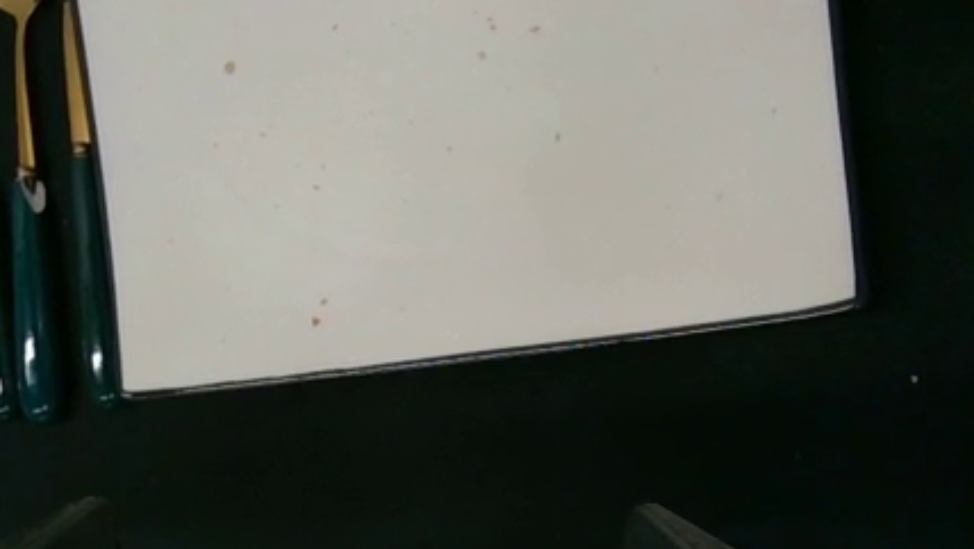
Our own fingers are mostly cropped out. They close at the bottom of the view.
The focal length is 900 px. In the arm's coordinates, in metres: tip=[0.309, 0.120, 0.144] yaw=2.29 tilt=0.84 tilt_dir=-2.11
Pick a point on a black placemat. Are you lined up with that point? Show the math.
Black placemat: pixel (922, 431)
Going straight down, the gripper lands at: (516, 441)
Error right in the image: about 0.105 m
Error up in the image: about 0.006 m
Image right, in the arm's axes = (cos(yaw), sin(yaw)) = (cos(2.29), sin(2.29)) = (-0.659, 0.752)
Image up, in the arm's axes = (-sin(yaw), cos(yaw)) = (-0.752, -0.659)
Move = error right * image right + error up * image up = 0.105 * (-0.659, 0.752) + 0.006 * (-0.752, -0.659) = (-0.074, 0.075) m
Goal = tip + move = (0.309, 0.120) + (-0.074, 0.075) = (0.235, 0.195) m
Distance to move = sqrt((-0.074)^2 + 0.075^2) = 0.105 m
Lined up (within 0.02 m)? 0.105 >= 0.02, so no
